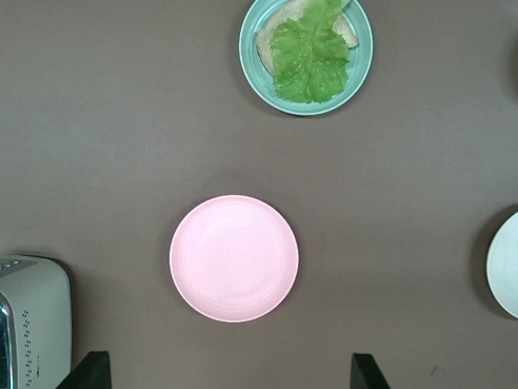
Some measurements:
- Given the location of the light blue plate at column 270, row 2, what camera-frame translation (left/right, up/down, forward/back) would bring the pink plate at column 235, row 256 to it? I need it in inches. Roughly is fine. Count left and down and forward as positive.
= (-2, -15, -2)
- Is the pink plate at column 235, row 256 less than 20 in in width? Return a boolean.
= True
